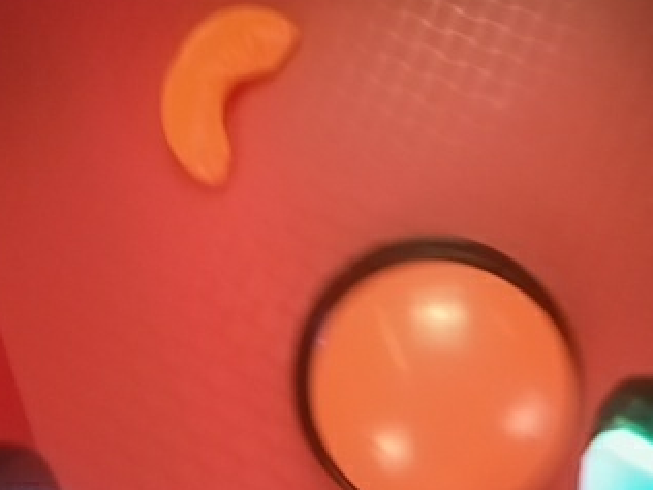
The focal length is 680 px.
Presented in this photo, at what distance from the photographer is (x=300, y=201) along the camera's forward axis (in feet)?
0.734

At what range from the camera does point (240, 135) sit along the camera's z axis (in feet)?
0.747

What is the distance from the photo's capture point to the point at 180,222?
22.7 cm

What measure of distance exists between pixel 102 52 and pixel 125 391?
116mm

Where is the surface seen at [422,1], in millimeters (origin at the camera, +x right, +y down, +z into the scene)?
(32, -82, 227)

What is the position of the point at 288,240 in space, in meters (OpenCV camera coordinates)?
(-0.012, -0.001, 0.223)

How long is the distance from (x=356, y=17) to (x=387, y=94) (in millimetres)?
29

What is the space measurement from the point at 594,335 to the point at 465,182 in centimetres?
6.3

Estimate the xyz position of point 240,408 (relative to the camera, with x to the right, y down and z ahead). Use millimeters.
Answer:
(-28, 52, 219)

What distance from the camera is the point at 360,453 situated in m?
0.180

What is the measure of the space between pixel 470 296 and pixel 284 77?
0.099m

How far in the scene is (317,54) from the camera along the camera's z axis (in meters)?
0.228

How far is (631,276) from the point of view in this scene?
0.212 meters

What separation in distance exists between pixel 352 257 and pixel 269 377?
0.047 metres

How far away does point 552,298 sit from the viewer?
0.201 meters

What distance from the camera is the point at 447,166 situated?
0.723ft

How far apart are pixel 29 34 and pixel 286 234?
117 millimetres

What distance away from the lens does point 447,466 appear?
0.177 m
